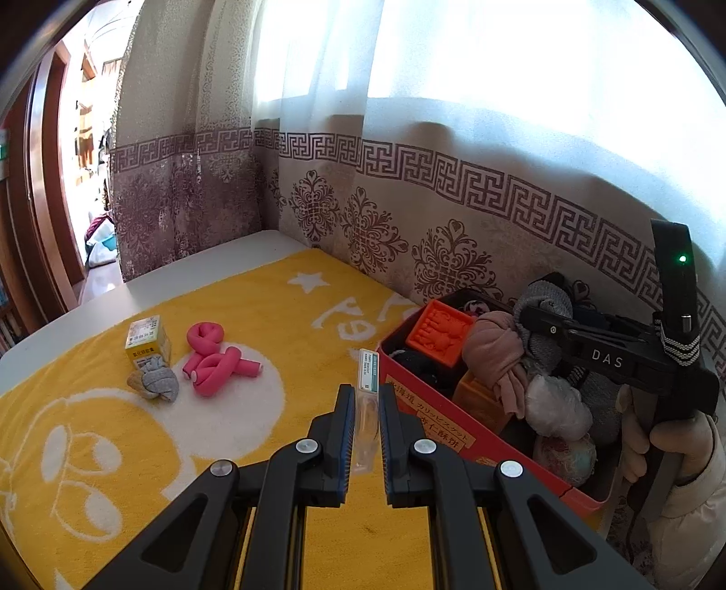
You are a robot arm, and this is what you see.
How far is the red box at pixel x=436, y=422 away from the grey-tan sock ball at pixel x=154, y=384 (centimeters)? Leave out the unit. Answer: 26.4
Distance of the grey-tan sock ball at pixel x=154, y=384 from camera < 40 cm? Answer: Yes.
Judge whether the green-white label at pixel x=368, y=372 lies more than 21 cm away from the camera. Answer: No.
From the camera's point of view, is the orange block at pixel x=443, y=334 or the patterned curtain at pixel x=409, y=218 farther away? Answer: patterned curtain
which one is more distant the yellow blanket at pixel x=254, y=309 or the red box at pixel x=436, y=422 Answer: yellow blanket
